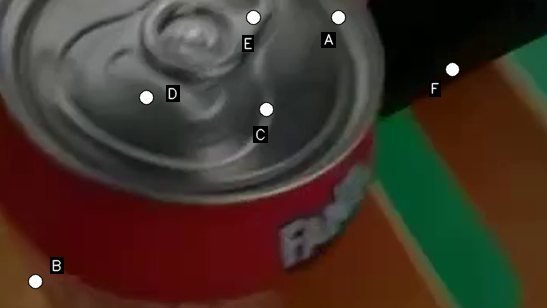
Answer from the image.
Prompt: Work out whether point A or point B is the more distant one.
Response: Point B, by depth.

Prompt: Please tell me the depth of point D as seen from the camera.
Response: It's about 7.5cm away.

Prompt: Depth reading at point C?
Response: Roughly 7.9cm from the viewpoint.

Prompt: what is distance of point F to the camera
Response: Maybe 8.2cm.

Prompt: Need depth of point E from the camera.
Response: Looks like 8.1cm.

